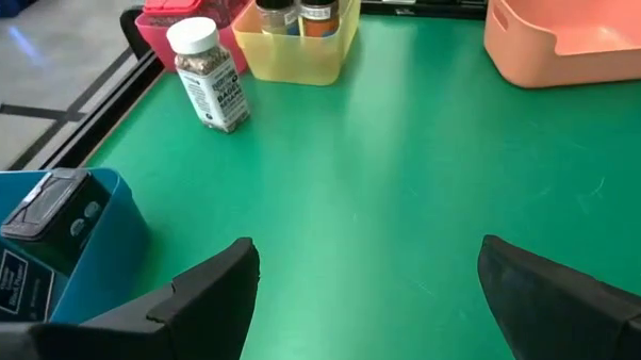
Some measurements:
1. If y increases upward from the bottom of the image, is the y of the dark lid near [27, 223] minus the y of the jar near [203, 63] positive or negative?
negative
2. Suppose scene points in front of the lens get negative z values. Which object's z is the maximum of the two, the jar near [203, 63] or the dark lid near [27, 223]?
the dark lid
3. To keep a tool well away from the jar near [203, 63], on which side of the dark lid near [27, 223] should it wait, right or left in the image?
left
4. If the jar near [203, 63] stays put and the dark lid near [27, 223] is nudged so they separate, which way is the dark lid near [27, 223] nudged, left or right, as the camera sees it?
left
5. If a grayscale depth render shows close things white and distant things black, which would be blacker, the dark lid near [27, 223] or the jar near [203, 63]?
the jar
6. A scanner reads this picture one horizontal line at a time, beginning with the top line. Which of the dark lid near [27, 223] or the jar near [203, 63] does it reach first?
the jar
